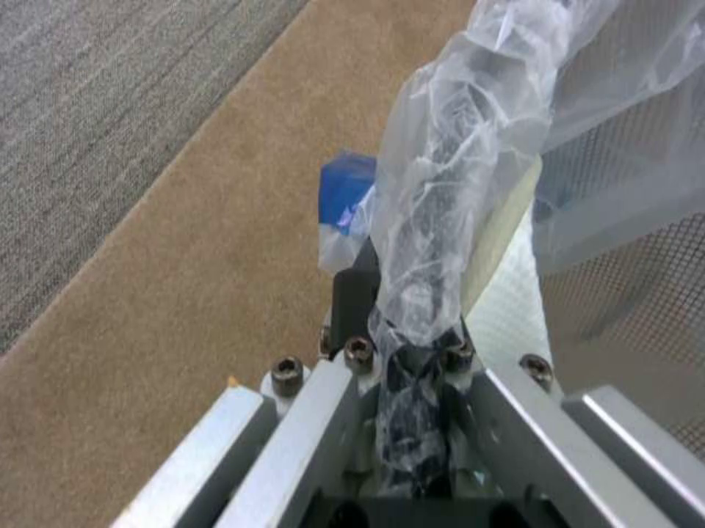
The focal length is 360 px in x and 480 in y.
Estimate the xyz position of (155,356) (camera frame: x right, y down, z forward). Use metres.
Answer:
(-0.232, 0.080, 0.414)

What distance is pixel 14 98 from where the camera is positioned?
49.0cm

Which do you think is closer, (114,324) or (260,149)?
(114,324)

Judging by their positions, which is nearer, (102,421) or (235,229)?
(102,421)

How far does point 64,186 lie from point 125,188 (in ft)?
0.234

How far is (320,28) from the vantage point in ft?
2.287

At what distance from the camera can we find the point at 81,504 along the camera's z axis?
1.144 ft

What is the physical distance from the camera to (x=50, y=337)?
1.296 feet

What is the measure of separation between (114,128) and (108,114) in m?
0.022

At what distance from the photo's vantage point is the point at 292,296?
48.3cm

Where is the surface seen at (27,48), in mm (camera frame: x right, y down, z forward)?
(-482, -240, 522)

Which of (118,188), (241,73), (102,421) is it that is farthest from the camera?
(241,73)

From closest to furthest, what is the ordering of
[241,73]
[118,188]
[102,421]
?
[102,421] < [118,188] < [241,73]

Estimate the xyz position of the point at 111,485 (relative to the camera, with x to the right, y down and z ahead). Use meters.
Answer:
(-0.247, 0.169, 0.360)

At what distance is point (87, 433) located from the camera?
14.62 inches

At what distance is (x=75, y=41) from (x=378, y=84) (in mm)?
497

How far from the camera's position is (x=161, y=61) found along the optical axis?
0.574 metres

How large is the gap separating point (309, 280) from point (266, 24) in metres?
0.405

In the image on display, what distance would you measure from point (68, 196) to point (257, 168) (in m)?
0.244

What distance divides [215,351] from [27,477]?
192 millimetres

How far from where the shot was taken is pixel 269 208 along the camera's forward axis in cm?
52.4

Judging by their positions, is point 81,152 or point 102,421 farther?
point 81,152

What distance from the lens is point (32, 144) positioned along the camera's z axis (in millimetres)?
472
